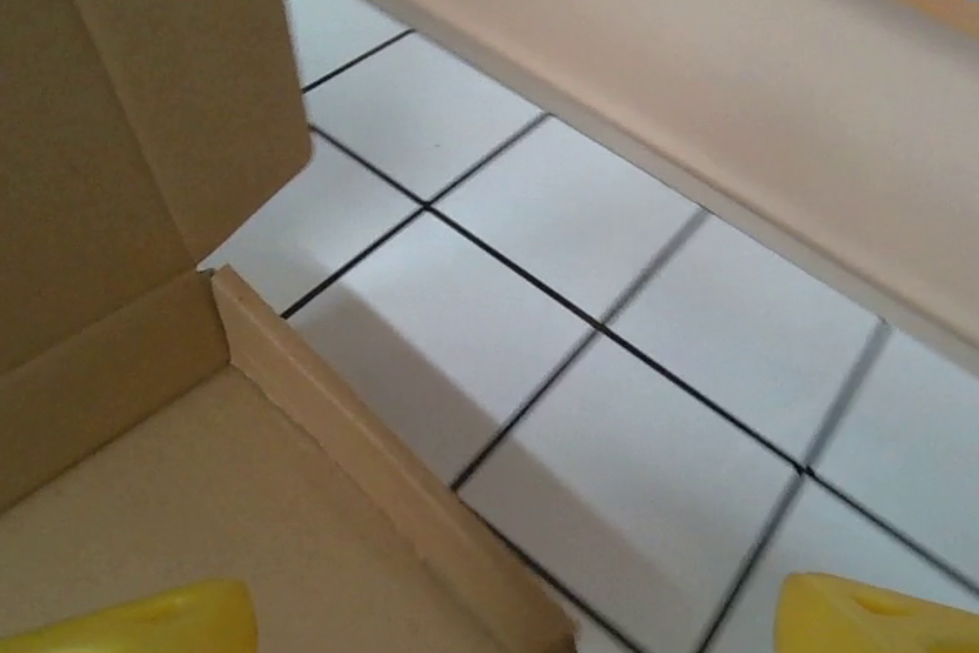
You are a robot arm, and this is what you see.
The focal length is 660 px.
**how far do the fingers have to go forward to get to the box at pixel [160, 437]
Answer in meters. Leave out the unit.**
0.130

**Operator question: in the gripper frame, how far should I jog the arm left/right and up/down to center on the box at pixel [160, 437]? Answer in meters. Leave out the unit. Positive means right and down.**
(-0.124, 0.054)

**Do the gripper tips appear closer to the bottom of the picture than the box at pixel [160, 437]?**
yes

